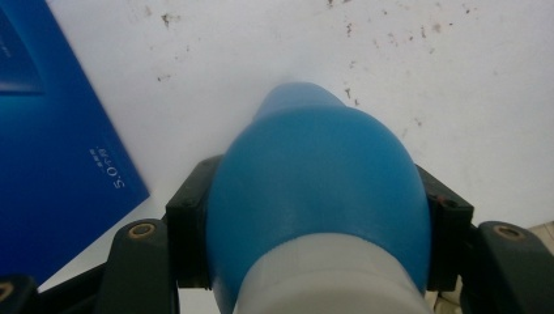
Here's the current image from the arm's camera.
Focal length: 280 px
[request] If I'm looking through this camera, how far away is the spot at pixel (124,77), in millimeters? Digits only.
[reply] 214
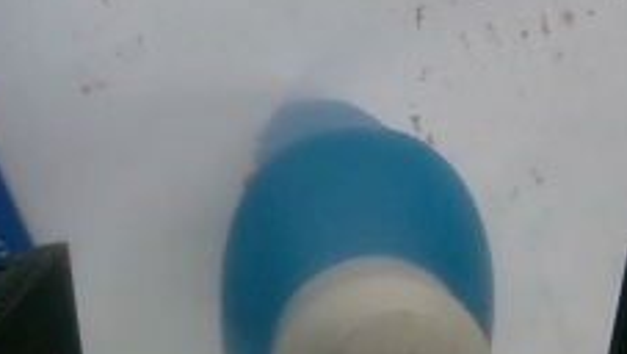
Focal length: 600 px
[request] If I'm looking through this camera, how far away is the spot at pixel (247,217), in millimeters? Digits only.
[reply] 109
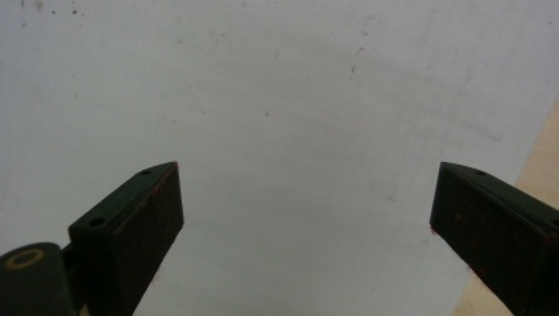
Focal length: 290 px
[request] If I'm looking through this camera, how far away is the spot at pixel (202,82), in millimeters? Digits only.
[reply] 172
